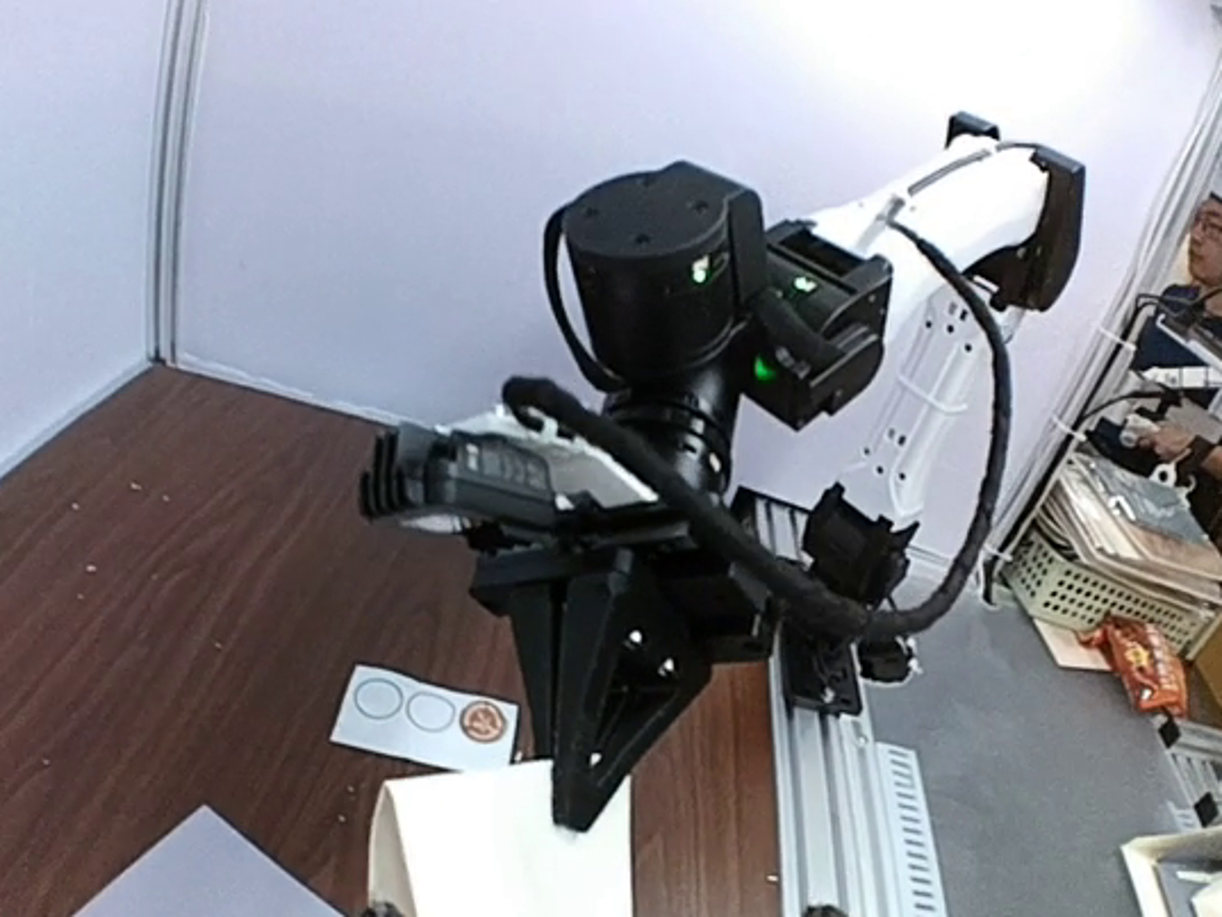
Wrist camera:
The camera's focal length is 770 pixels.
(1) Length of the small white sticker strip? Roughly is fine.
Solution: Around 117 mm
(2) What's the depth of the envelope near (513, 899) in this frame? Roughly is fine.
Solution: Around 206 mm
